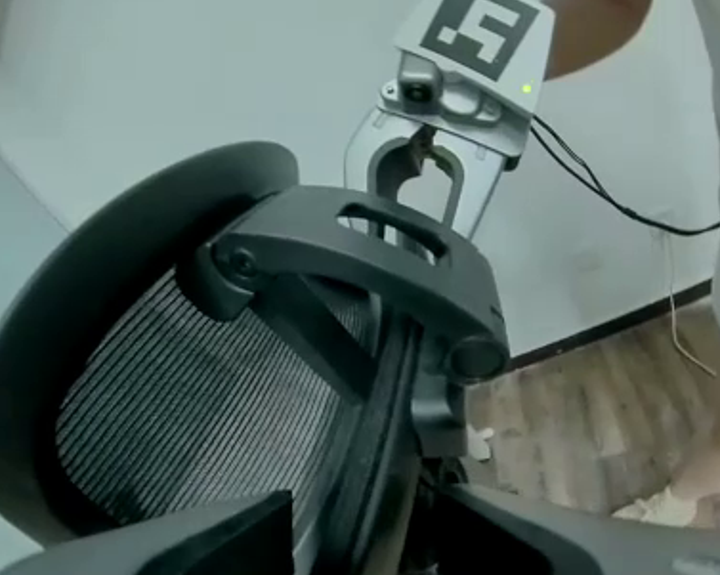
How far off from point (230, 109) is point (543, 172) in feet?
3.058

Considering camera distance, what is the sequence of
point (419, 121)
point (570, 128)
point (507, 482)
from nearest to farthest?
1. point (419, 121)
2. point (570, 128)
3. point (507, 482)

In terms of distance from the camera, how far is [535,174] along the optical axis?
0.814m

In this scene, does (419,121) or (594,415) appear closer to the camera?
(419,121)

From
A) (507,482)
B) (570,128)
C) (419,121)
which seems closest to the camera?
(419,121)

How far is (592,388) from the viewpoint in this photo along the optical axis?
36.08 inches

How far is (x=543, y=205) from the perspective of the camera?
2.822ft

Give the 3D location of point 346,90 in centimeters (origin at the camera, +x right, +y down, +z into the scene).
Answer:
(-3.2, -52.8, 73.1)

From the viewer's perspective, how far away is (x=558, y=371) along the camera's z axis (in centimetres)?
108.4

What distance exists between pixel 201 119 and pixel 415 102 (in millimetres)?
887

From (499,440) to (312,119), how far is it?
4.400ft

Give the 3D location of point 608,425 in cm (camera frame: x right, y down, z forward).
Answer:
(90.8, 44.2, 77.3)

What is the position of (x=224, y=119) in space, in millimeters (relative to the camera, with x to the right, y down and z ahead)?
(-392, -519, 794)

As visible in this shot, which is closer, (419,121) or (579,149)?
(419,121)

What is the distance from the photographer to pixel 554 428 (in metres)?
0.909

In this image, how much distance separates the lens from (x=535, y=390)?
3.597 feet

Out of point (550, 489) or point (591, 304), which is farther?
point (591, 304)

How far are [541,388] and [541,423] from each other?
16.9cm

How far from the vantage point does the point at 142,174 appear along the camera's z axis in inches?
35.50

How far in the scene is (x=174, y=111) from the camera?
78.1 centimetres

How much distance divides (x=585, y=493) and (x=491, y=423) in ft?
1.651

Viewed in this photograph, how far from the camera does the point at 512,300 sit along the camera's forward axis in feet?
3.498

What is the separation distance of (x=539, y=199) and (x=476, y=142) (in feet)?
2.749
